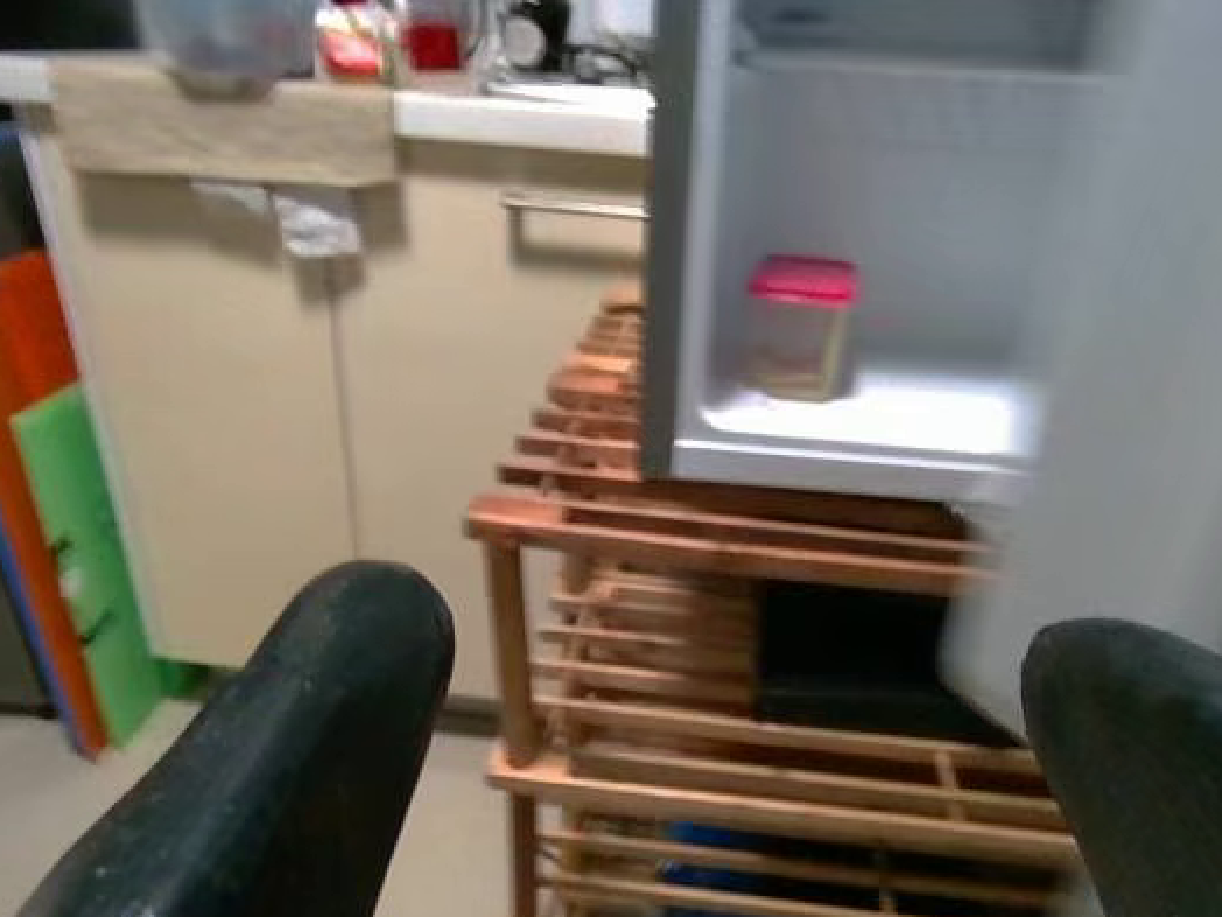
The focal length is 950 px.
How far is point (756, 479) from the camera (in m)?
0.545
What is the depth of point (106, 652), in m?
1.144
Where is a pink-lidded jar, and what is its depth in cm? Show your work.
Pixel: (801, 327)
Edge pixels: (750, 323), (850, 332)
Size in the image = sqrt((850 - 750)^2 + (332 - 323)^2) = 100 px
Actual size ≈ 6.0 cm
Depth = focal length * actual size / size in the image = 950 * 6.0 / 100 = 57.0 cm
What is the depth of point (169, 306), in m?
0.964
